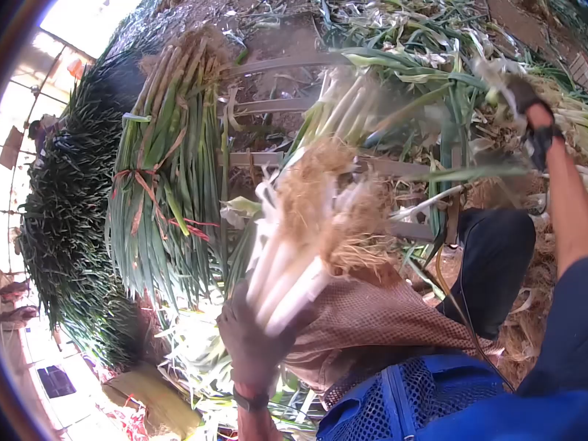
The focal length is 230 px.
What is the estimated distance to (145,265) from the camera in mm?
600

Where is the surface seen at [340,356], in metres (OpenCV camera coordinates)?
(0.075, 0.241, 0.338)

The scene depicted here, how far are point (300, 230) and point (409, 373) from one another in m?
0.23

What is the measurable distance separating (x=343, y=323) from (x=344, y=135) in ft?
1.38

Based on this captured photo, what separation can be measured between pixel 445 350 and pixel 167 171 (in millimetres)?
815

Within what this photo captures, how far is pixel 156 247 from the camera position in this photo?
0.62 m

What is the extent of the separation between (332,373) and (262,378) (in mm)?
151

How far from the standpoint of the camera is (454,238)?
0.45 meters

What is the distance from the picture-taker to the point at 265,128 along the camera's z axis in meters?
0.93

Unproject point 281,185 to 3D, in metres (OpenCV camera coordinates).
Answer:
(-0.015, -0.041, 0.261)

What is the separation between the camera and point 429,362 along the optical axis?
8.65 inches

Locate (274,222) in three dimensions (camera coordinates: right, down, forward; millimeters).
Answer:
(-22, 3, 249)

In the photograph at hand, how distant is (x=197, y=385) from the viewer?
3.042 feet

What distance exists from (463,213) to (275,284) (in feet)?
1.92

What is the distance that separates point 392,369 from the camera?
0.708 ft

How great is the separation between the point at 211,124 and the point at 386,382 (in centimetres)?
78.9

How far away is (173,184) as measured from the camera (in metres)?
0.60

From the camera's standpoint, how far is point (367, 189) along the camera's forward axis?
0.811 feet
